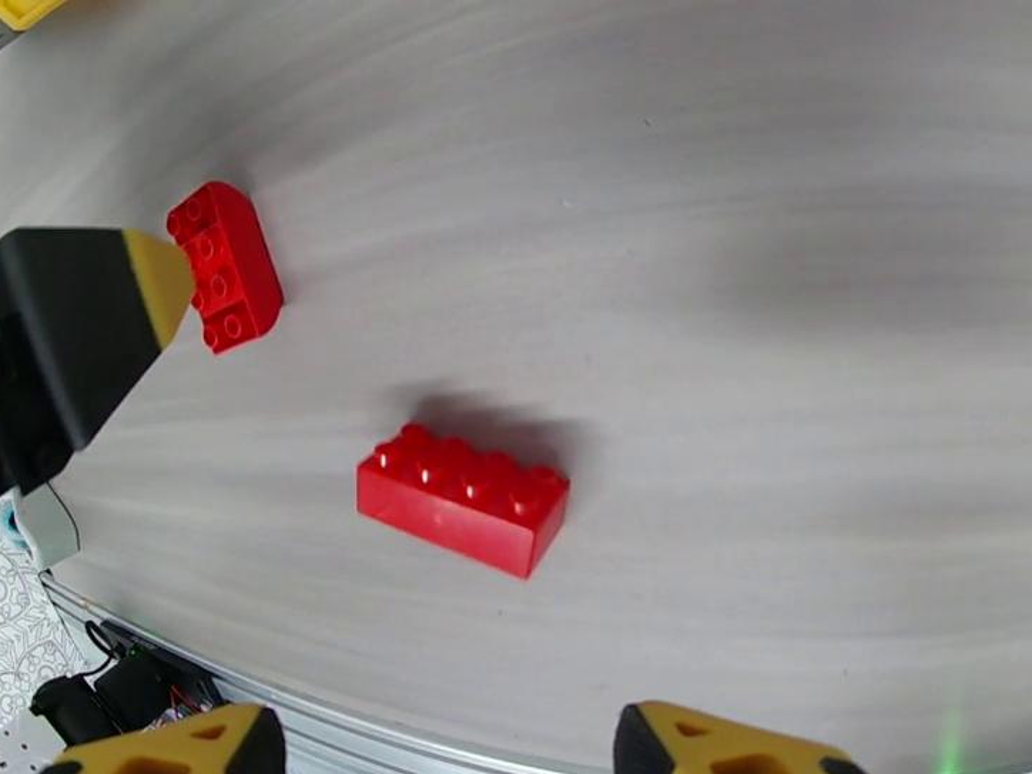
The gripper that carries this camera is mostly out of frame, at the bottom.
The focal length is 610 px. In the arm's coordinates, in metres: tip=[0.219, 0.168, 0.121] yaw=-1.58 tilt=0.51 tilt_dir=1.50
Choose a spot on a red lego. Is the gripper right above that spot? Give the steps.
Red lego: pixel (489, 509)
Spot straight below the gripper: (641, 460)
Offset right in the image ~ -0.037 m
Offset up in the image ~ -0.011 m
Image right, in the arm's axes = (cos(yaw), sin(yaw)) = (cos(-1.58), sin(-1.58)) = (-0.009, -1.000)
Image up, in the arm's axes = (-sin(yaw), cos(yaw)) = (1.000, -0.009)
Move = offset right * image right + offset up * image up = -0.037 * (-0.009, -1.000) + (-0.011) * (1.000, -0.009) = (-0.011, 0.037) m
New position = tip + move = (0.219, 0.168) + (-0.011, 0.037) = (0.208, 0.205) m
Length of the move = sqrt((-0.011)**2 + 0.037**2) = 0.039 m
Lined up (within 0.02 m)? 0.039 >= 0.02, so no
